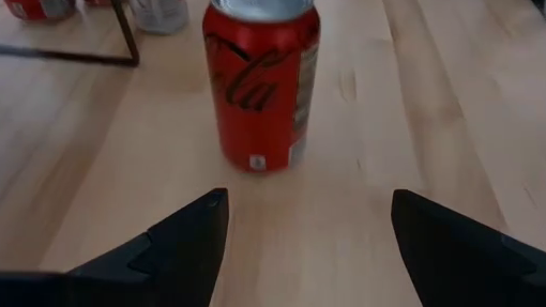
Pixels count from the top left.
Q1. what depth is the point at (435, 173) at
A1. approx. 25.7 cm

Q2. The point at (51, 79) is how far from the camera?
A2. approx. 31.7 cm

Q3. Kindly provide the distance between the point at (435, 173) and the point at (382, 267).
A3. approx. 8.9 cm

